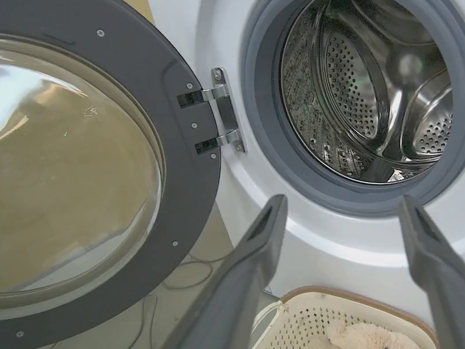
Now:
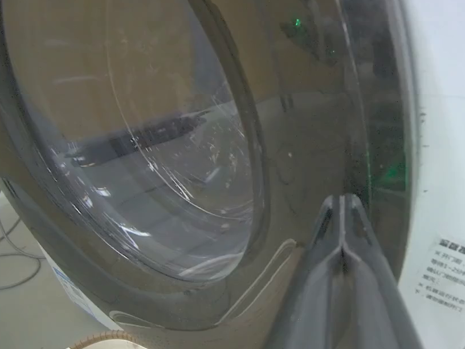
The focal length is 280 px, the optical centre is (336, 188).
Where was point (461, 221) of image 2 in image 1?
out of view
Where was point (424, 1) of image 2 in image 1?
out of view
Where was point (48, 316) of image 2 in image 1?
hidden
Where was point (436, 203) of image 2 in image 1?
out of view
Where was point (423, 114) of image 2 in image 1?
out of view
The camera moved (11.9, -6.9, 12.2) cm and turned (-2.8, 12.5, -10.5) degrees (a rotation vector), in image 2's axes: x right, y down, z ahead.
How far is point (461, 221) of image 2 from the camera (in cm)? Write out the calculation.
In image 1: out of view, so can't triangulate
Estimated depth ≈ 14.9 cm
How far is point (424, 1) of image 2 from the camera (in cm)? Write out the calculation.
In image 1: out of view, so can't triangulate
Estimated depth ≈ 11.3 cm
